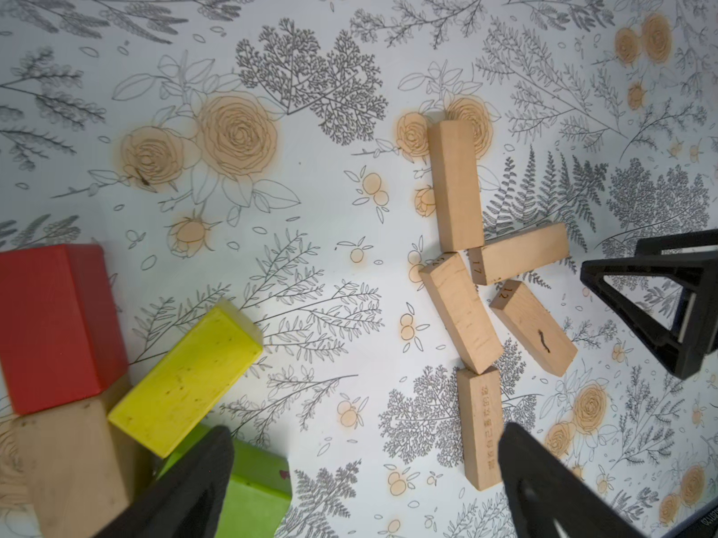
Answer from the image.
What side-to-side motion aligns the claw with the slanted tan block at (448, 283)? Round it. 0.05 metres to the right
If the hand keeps moving straight where it points, how far until the fingertips are level with the yellow block at (184, 385)? Round it. 0.03 metres
Sideways, where's the yellow block at (184, 385) compared to the fingertips? Round it. 0.08 metres to the left
Along the approach axis only, how far from the fingertips to the slanted tan block at (448, 283)? Round it. 0.10 metres
